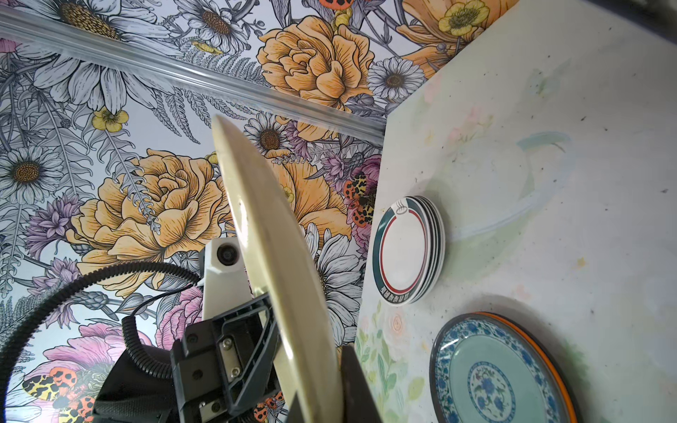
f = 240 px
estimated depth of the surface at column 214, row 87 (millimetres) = 588
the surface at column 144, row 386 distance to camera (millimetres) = 208
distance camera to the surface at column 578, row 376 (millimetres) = 200
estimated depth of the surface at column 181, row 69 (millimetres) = 564
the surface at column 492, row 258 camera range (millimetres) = 293
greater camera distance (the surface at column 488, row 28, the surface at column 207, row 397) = surface at column 488, row 28
